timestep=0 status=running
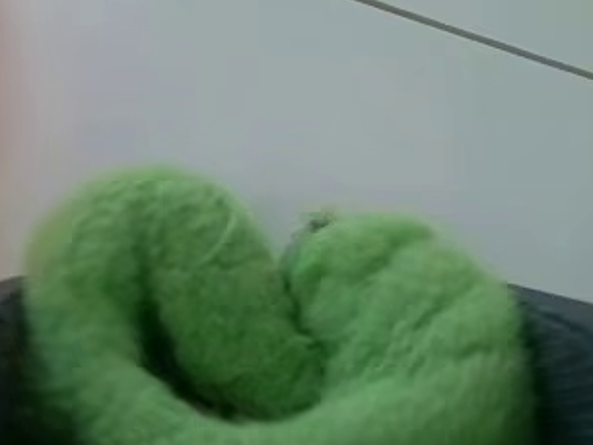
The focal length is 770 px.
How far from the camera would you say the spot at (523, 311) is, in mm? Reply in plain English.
The distance from the camera to the spot at (523, 311) comes out to 90 mm.
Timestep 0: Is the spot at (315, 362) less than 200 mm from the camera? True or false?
True
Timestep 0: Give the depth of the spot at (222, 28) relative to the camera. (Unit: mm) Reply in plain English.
The photo places the spot at (222, 28) at a depth of 160 mm.
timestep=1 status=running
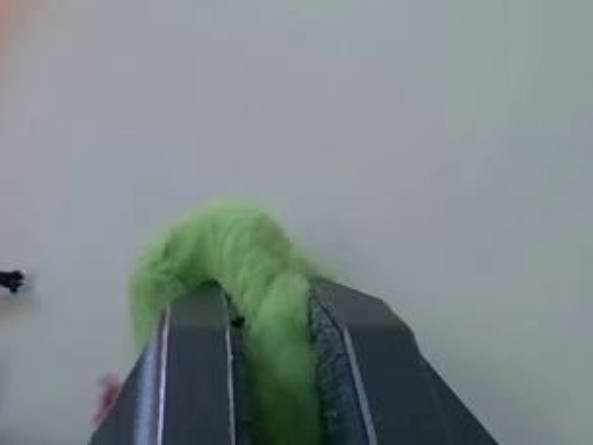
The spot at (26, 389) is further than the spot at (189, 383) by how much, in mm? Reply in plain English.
Relative to the spot at (189, 383), the spot at (26, 389) is further back by 53 mm.
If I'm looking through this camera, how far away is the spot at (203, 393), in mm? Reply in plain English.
The distance between the lens and the spot at (203, 393) is 66 mm.
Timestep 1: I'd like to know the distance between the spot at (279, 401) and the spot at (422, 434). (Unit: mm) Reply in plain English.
From the spot at (279, 401) to the spot at (422, 434) it is 18 mm.
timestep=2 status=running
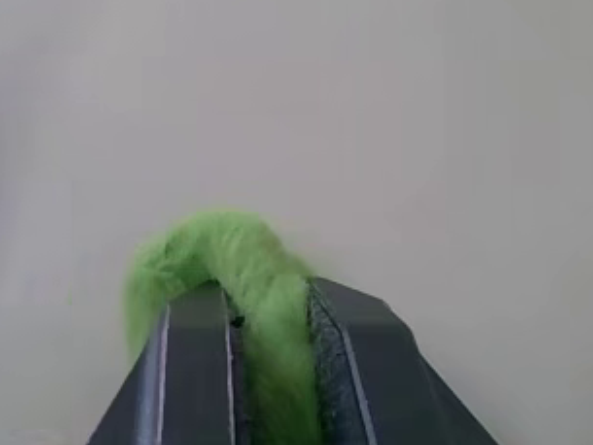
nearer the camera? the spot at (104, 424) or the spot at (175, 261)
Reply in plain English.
Of the spot at (104, 424) and the spot at (175, 261), the camera is closer to the spot at (104, 424).
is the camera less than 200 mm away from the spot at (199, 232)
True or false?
True
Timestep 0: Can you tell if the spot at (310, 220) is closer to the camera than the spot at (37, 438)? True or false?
False
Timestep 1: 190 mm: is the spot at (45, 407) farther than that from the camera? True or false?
False
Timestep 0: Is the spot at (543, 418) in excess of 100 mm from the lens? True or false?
False
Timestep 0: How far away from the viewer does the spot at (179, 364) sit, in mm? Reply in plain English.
The distance from the camera to the spot at (179, 364) comes out to 92 mm.
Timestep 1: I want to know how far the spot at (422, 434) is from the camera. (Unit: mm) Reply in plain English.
The distance from the camera to the spot at (422, 434) is 66 mm.
